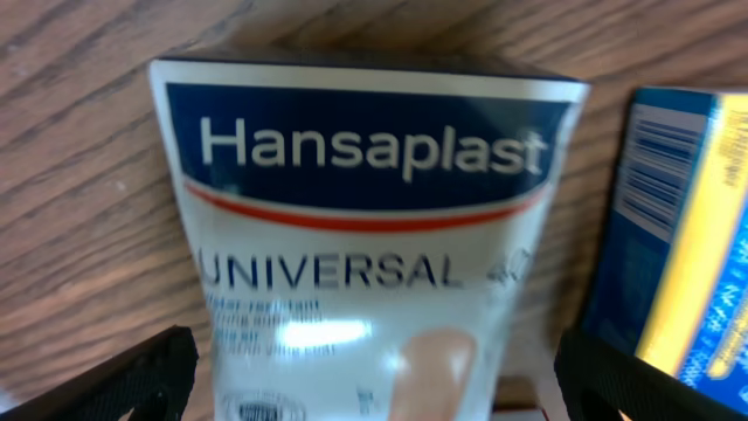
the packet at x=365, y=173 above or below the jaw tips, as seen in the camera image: above
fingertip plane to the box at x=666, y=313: 0.9cm
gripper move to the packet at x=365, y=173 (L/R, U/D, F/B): left by 0.1cm; up by 4.8cm; back by 0.6cm
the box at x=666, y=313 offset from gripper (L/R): right by 8.0cm
